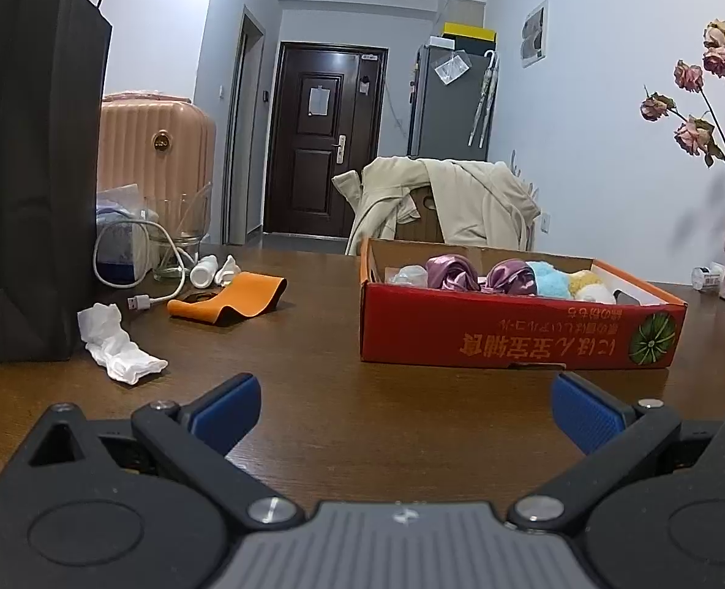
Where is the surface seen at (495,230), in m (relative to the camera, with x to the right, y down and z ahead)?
(0.381, -0.182, 1.266)

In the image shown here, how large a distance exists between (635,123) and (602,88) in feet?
1.007

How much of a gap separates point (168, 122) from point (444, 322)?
473 mm

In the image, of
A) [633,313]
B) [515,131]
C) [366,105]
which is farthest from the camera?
[366,105]

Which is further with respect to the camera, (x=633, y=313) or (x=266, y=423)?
(x=633, y=313)

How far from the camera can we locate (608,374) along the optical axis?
1.265 ft

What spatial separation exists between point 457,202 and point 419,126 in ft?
6.563

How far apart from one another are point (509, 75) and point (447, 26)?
0.774 meters

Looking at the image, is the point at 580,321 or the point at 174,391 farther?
the point at 580,321

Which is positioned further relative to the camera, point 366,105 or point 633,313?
point 366,105

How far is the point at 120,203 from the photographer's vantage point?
53.0 centimetres

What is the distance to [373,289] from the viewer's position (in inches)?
14.55

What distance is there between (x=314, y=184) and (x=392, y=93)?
1280mm

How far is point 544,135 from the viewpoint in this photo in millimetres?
2048

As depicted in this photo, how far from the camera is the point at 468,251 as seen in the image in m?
0.591

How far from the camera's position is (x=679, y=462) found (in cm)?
7.7

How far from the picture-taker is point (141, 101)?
576 millimetres

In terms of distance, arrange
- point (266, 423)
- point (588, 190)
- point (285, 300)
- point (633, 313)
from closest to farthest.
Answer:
point (266, 423) < point (633, 313) < point (285, 300) < point (588, 190)

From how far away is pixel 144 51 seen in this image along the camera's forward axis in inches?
94.99

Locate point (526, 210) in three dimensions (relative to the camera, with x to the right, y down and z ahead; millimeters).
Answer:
(474, -243, 1255)

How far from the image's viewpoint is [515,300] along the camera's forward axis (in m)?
0.373

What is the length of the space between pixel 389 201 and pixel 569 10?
1.400 metres

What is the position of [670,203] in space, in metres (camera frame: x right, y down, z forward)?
(0.857, -0.246, 1.053)
